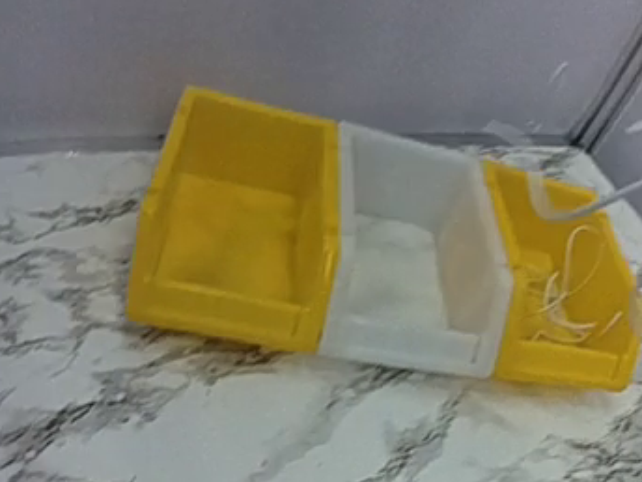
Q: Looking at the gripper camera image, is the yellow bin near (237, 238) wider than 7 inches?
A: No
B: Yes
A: A: No
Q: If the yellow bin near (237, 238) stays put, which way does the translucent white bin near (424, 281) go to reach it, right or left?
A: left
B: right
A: A: left
